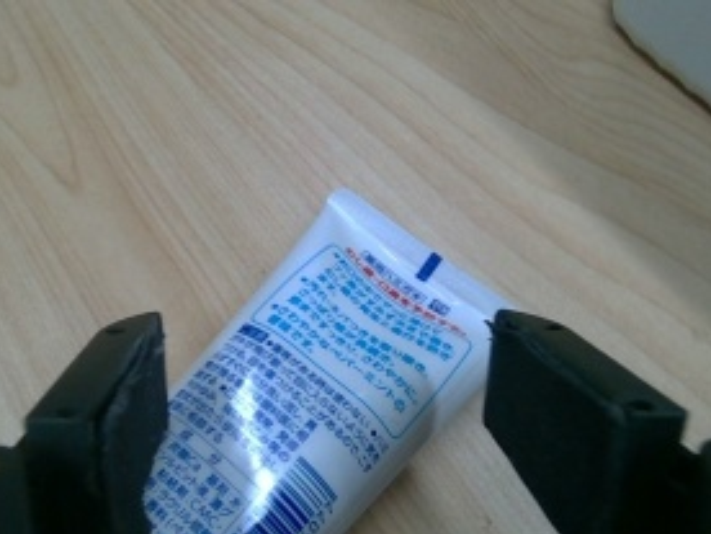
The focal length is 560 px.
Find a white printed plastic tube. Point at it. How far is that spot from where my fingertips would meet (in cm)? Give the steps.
Where the fingertips would meet: pixel (326, 342), depth ≈ 11.2 cm
White printed plastic tube: pixel (341, 367), depth ≈ 11.9 cm
Ahead = object depth − fingertip depth = 11.9 − 11.2 = 0.7 cm
Right of the fingertips ≈ 0.4 cm
Down from the fingertips ≈ 0.6 cm
Straight-line distance = √(ahead² + right² + down²) = √(0.7² + 0.4² + 0.6²) = 1.0 cm
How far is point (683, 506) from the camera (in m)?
0.07
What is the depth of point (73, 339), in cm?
14.4
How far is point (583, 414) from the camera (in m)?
0.07
